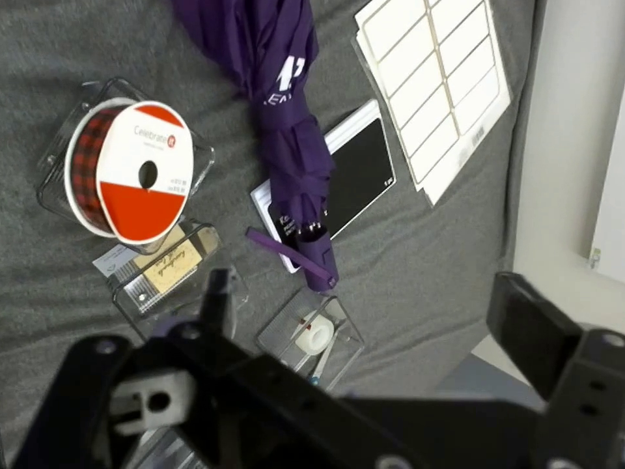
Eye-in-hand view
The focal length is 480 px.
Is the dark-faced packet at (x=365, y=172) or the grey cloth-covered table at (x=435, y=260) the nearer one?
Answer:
The dark-faced packet is the nearer one.
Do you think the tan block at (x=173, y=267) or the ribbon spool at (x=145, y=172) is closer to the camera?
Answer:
It looks like the ribbon spool is nearer.
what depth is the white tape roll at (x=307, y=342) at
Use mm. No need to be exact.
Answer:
Approximately 614 millimeters.
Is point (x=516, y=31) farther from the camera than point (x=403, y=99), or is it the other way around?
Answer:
Probably point (x=516, y=31).
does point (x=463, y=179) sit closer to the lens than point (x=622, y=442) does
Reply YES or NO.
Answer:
NO
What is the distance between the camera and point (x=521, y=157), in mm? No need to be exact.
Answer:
891 millimeters from the camera.
